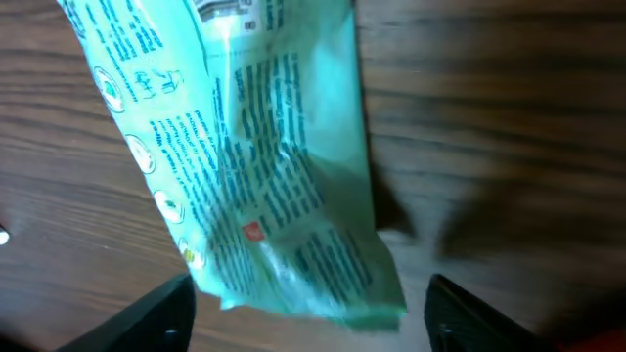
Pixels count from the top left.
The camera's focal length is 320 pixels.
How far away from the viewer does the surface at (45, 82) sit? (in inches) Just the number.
5
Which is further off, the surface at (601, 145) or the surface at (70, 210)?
surface at (70, 210)
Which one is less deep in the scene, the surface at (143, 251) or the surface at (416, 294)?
surface at (416, 294)
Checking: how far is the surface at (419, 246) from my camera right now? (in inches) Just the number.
4
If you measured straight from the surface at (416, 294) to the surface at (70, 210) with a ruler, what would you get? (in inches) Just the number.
7
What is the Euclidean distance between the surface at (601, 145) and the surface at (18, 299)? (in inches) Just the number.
17
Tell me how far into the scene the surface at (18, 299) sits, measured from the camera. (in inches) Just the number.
12
